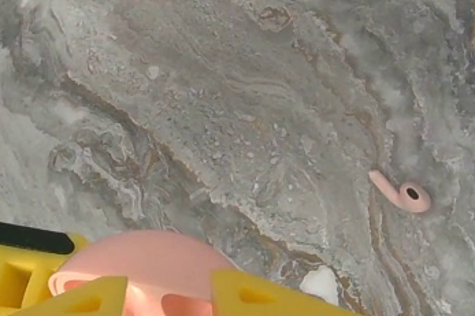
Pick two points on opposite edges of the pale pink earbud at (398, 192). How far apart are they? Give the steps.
Actual span ≈ 2.6 cm
Edges: (376, 185), (430, 203)
Span in pixels = √((430 − 376)² + (203 − 185)²) = 57 px
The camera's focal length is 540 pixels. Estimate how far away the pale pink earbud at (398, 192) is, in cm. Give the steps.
Distance from the camera = focal length × actual span ÷ span in pixels = 540 × 2.6 ÷ 57 = 24.6 cm
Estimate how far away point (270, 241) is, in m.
0.298
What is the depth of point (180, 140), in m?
0.352
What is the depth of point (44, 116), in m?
0.432
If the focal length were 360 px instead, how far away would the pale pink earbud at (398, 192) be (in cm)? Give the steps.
Distance from the camera = focal length × actual span ÷ span in pixels = 360 × 2.6 ÷ 57 = 16.4 cm
